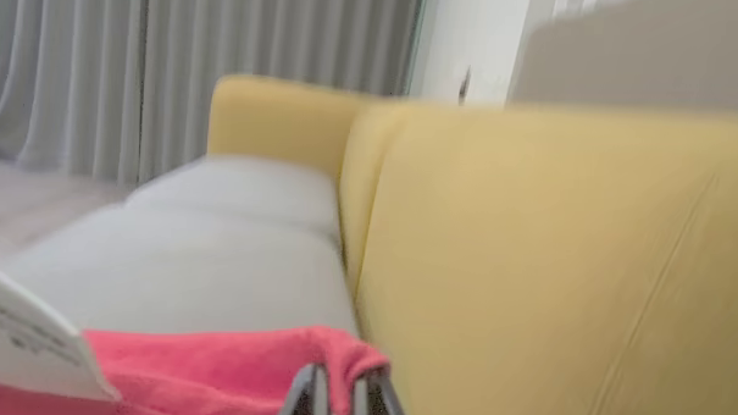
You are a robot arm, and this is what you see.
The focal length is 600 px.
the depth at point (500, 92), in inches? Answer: about 68.7 in
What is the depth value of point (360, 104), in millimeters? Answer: about 2662 mm
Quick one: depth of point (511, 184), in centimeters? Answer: about 56.9 cm
